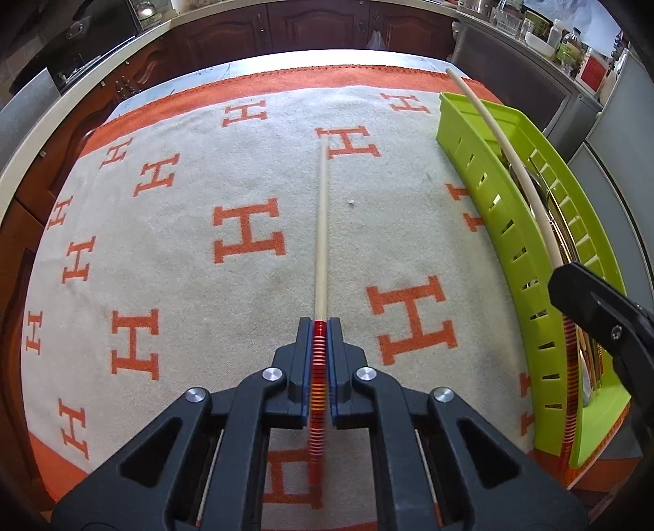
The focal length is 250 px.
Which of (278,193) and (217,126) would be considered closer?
(278,193)

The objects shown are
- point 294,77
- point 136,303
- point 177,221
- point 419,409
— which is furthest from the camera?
point 294,77

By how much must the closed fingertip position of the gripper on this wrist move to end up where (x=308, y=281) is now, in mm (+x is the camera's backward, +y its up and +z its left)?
(-12, 21, 7)

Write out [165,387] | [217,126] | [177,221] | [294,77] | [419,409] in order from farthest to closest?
[294,77]
[217,126]
[177,221]
[165,387]
[419,409]

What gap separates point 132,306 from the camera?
0.439 feet

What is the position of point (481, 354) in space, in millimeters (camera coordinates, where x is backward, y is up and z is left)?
(-119, -58, -96)

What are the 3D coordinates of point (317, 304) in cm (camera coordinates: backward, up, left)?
(-13.4, -2.6, 0.1)

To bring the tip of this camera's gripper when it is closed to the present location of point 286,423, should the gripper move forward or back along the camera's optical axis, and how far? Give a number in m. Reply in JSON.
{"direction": "back", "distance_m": 0.065}

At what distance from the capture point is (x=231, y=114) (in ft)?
0.73

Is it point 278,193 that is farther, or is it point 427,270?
point 278,193

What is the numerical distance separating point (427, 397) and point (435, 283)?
8.4 cm

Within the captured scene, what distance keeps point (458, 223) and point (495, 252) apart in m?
0.04

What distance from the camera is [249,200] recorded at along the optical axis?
168 millimetres

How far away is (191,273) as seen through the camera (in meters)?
0.14

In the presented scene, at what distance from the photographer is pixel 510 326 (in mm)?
125

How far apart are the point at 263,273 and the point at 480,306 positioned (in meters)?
0.14

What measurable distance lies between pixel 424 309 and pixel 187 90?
1.282ft

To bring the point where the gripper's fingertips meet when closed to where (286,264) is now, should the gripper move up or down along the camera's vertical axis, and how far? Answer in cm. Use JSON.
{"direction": "up", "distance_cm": 3.0}

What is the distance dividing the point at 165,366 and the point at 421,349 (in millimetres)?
148

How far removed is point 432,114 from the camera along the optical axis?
0.735 feet

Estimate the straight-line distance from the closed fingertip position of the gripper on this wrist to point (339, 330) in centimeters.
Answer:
2.4

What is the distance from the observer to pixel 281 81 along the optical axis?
10.11 inches

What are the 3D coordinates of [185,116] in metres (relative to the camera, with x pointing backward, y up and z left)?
(-0.231, 0.165, 0.159)

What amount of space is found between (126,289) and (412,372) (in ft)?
0.63

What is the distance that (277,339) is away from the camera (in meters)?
0.13

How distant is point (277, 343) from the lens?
12.7 centimetres

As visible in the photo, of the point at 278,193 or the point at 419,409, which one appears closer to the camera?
the point at 419,409
